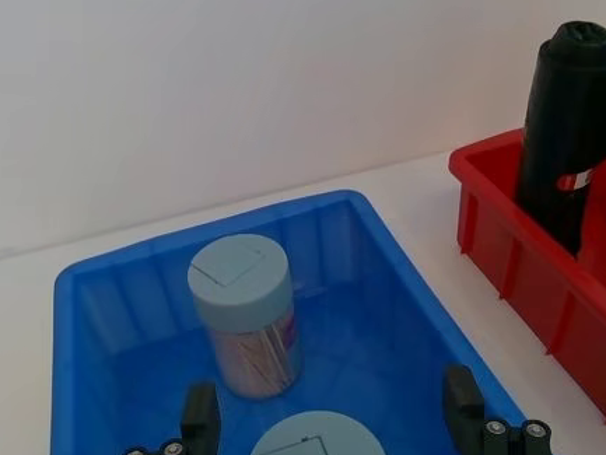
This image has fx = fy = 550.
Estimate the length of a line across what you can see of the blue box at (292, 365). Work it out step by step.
True span ≈ 17.9 cm
Edges: (52, 392), (470, 346)
Span in the image = √((470 − 52)² + (392 − 346)²) = 421 px
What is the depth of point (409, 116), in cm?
45.7
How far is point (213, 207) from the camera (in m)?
0.452
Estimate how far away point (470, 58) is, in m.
0.440
